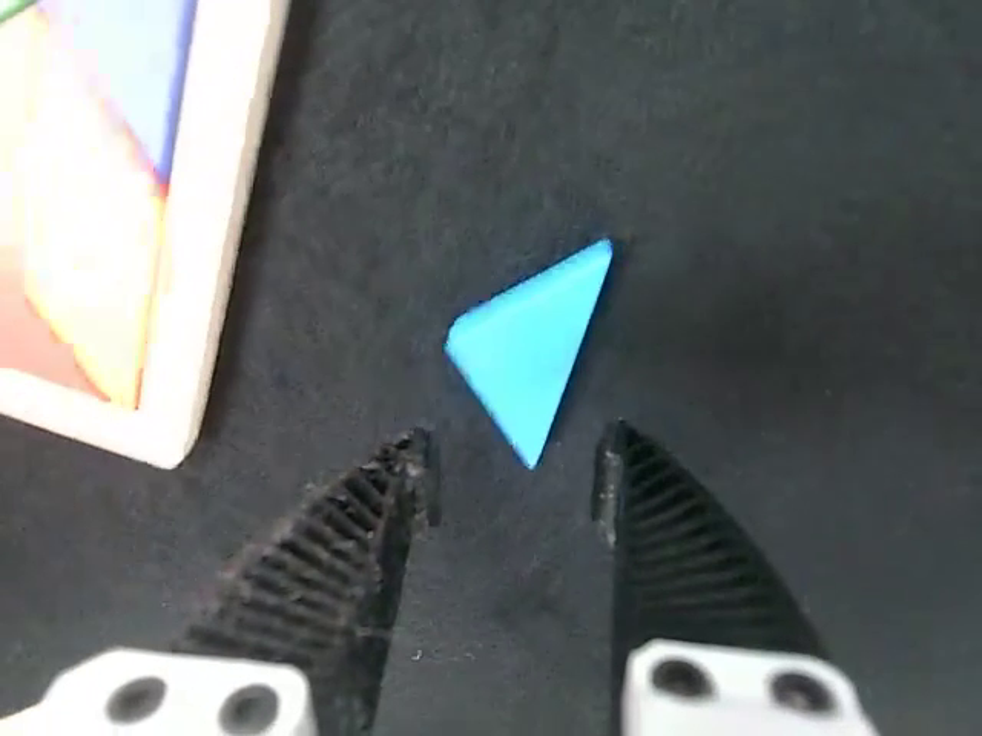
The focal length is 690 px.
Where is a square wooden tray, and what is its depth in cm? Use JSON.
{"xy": [215, 232], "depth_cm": 13.2}
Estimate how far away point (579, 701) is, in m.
0.201
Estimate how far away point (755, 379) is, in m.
0.148
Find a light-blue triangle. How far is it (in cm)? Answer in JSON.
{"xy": [530, 345], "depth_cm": 13.7}
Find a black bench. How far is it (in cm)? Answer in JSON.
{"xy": [798, 184], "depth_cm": 12.8}
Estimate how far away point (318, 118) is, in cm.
12.8
